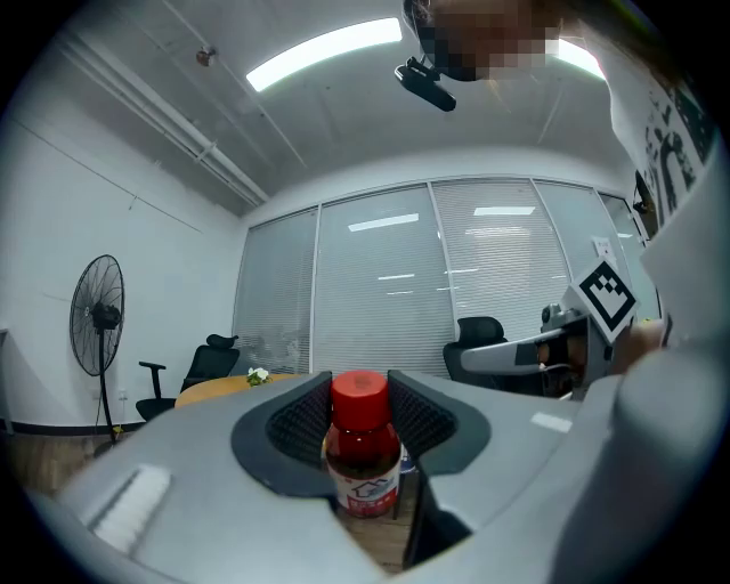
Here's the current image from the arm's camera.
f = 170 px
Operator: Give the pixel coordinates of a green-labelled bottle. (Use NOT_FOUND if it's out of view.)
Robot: NOT_FOUND
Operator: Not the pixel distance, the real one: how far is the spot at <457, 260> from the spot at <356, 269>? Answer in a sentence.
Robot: I get 82 cm.
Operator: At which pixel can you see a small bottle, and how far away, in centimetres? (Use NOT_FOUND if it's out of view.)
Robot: <365, 446>, 9 cm
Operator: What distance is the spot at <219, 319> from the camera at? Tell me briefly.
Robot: Around 159 cm.
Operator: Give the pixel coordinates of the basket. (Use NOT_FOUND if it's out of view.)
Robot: NOT_FOUND
